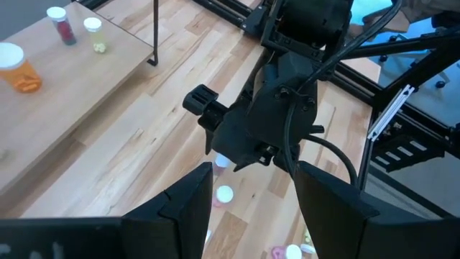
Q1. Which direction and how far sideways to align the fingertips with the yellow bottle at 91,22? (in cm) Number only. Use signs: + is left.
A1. 25.0

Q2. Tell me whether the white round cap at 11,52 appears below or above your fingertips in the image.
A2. above

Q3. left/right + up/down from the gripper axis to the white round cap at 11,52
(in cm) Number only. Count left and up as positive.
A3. (32.2, 4.9)

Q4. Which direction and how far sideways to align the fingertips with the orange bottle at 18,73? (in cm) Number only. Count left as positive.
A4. 32.2

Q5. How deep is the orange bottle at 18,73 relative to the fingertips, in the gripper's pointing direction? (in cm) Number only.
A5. 24.6

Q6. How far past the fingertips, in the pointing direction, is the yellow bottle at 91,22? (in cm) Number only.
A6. 33.4

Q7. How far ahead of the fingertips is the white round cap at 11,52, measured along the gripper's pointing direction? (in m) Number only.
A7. 0.246

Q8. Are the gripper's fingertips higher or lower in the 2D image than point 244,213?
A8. higher

